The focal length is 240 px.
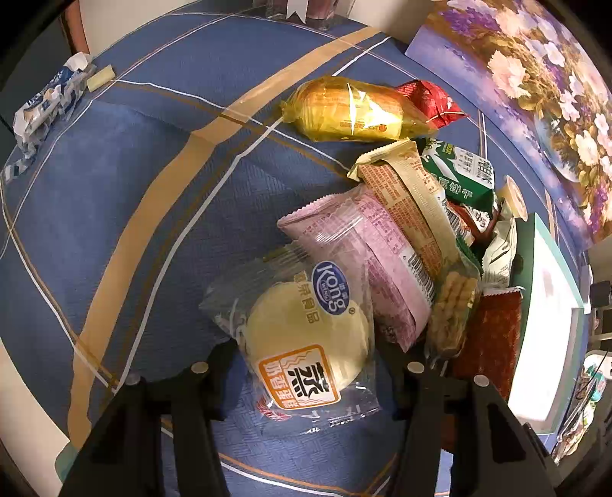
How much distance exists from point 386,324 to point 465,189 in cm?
11.6

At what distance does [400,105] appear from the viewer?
128mm

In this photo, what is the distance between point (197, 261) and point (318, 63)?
236mm

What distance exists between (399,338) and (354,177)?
0.10 metres

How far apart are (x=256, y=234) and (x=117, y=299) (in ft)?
0.33

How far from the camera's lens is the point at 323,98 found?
0.12 m

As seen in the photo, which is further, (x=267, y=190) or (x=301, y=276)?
(x=267, y=190)

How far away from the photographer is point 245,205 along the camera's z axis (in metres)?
0.14

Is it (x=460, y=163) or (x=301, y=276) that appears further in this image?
(x=460, y=163)

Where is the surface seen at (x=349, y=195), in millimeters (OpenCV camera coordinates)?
(25, -38, 128)

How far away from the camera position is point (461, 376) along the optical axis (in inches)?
4.73

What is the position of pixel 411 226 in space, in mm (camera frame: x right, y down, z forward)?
(63, -21, 129)

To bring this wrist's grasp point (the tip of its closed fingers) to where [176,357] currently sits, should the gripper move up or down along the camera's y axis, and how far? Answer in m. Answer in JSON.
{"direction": "down", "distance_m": 0.020}

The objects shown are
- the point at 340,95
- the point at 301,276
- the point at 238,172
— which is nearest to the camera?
the point at 301,276

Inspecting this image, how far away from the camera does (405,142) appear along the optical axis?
14.4cm

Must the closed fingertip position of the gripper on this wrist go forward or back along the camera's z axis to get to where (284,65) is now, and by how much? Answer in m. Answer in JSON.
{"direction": "forward", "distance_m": 0.046}

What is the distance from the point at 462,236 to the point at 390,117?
0.09 meters

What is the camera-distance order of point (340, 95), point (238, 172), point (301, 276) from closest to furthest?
1. point (301, 276)
2. point (340, 95)
3. point (238, 172)

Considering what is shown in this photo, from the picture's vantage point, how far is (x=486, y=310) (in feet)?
0.38

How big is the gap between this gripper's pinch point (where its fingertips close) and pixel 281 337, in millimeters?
50

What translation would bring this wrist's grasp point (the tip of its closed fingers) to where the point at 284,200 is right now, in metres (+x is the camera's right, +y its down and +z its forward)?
(-0.013, -0.074, 0.012)

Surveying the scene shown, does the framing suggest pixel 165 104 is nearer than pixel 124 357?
No

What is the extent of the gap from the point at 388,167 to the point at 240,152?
0.321ft

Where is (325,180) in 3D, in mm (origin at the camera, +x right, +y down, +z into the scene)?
(14, -55, 151)

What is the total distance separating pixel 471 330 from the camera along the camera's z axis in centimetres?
12.3

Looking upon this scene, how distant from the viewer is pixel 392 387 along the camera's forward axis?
0.226 feet

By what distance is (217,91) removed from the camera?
0.512 ft
